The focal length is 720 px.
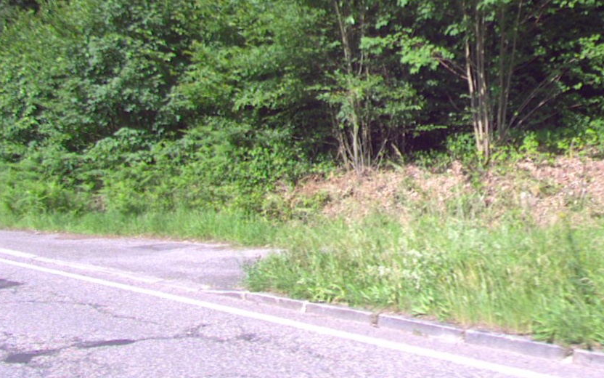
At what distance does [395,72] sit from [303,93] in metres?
2.39

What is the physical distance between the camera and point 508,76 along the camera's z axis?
14273 millimetres

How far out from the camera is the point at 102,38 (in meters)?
20.0

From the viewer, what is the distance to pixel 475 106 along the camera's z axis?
1654 centimetres

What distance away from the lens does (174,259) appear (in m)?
11.9

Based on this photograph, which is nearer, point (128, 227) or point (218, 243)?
point (218, 243)

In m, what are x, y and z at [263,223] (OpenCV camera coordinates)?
(-0.73, 0.67, 15.11)

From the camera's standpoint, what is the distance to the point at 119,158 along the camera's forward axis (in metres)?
19.5

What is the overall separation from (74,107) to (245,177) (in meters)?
5.65

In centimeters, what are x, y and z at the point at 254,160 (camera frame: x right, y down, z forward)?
(-105, -66, 1715)

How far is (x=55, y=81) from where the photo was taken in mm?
21823

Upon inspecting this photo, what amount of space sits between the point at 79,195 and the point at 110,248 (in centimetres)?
678

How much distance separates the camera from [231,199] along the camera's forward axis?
55.4 feet

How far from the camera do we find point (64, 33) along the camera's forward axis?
20.2 meters

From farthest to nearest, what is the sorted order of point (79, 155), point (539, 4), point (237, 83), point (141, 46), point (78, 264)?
point (79, 155) → point (141, 46) → point (237, 83) → point (539, 4) → point (78, 264)

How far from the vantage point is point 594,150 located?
13.3 metres

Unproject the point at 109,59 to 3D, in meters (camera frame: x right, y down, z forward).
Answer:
(-4.84, -3.23, 19.45)

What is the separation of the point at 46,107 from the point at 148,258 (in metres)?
9.53

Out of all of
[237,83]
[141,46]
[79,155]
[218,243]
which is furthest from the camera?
[79,155]

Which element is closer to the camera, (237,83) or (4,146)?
(237,83)

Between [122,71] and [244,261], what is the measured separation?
951cm

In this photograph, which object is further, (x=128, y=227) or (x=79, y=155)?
(x=79, y=155)

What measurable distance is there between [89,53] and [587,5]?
1212 cm
